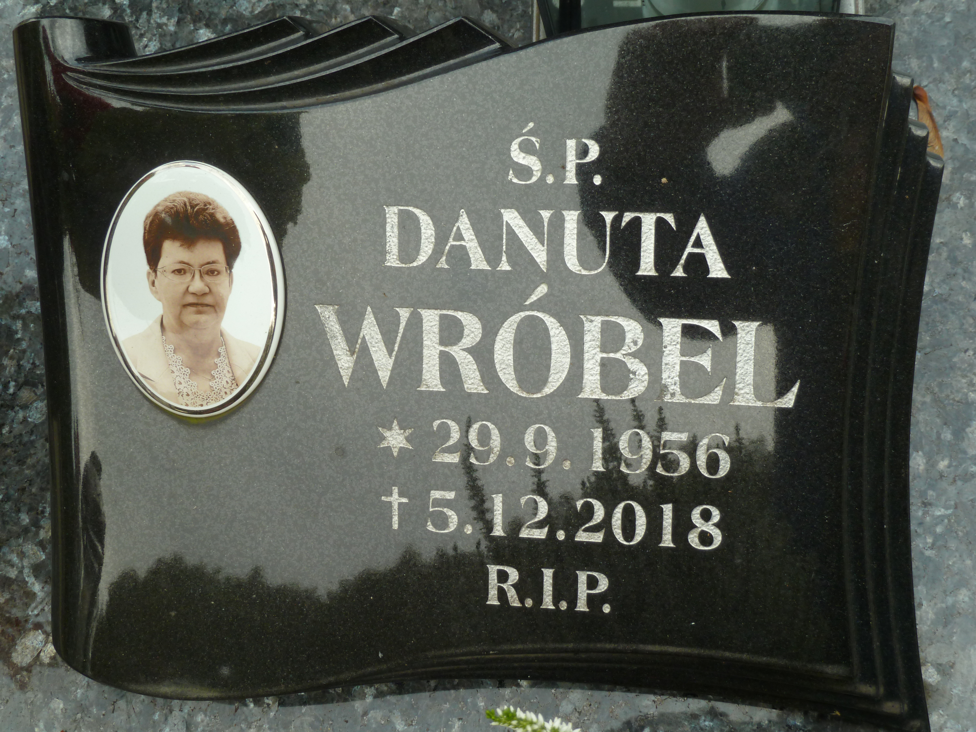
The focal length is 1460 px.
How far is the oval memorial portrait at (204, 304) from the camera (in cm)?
67.5
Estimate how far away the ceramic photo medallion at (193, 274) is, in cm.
67.5
